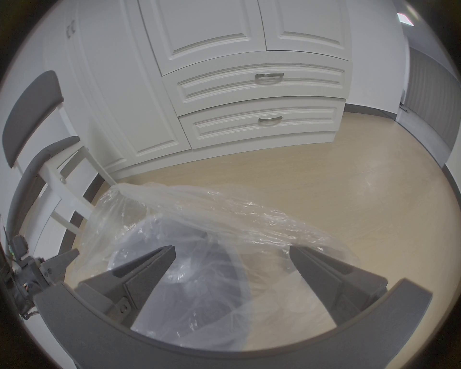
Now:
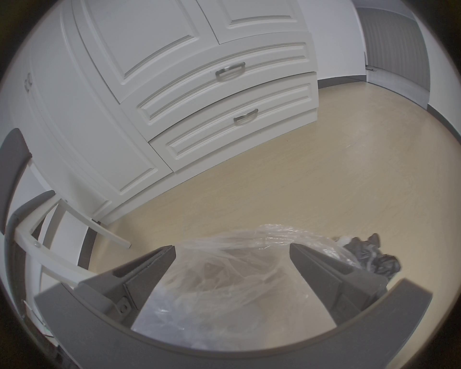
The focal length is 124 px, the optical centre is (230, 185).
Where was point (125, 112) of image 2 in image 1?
[165, 85]
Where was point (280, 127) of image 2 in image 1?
[297, 138]
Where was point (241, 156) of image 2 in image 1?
[255, 153]
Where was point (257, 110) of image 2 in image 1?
[281, 118]
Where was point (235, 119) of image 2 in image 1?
[259, 120]
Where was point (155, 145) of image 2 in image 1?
[183, 121]
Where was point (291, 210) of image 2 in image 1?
[282, 210]
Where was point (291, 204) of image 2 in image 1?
[284, 206]
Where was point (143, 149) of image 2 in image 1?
[171, 121]
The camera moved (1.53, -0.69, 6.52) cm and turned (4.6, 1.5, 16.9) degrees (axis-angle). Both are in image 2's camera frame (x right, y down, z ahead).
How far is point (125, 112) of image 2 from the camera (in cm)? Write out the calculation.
Match in image 1: (165, 85)
Lens distortion: too large to triangulate
Estimated depth: about 32.2 cm
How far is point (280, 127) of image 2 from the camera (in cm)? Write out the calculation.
Match in image 1: (297, 138)
Lens distortion: too large to triangulate
Estimated depth: about 54.4 cm
